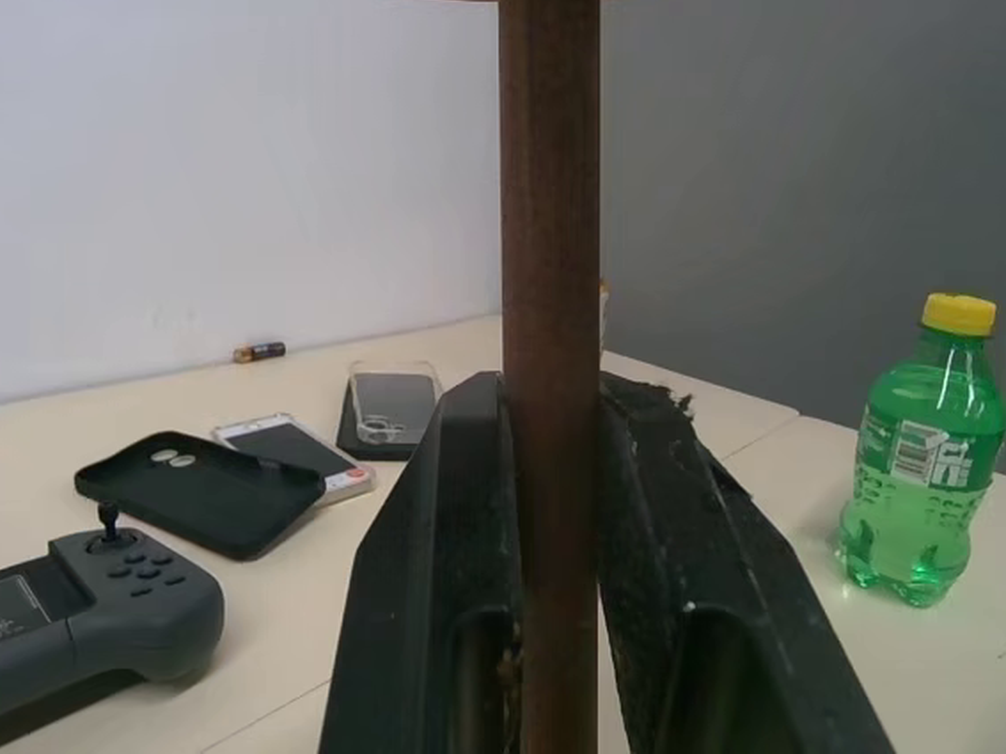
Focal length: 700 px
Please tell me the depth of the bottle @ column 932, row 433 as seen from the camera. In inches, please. About 13.4 inches.
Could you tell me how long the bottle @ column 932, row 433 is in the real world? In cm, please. That's around 15.8 centimeters.
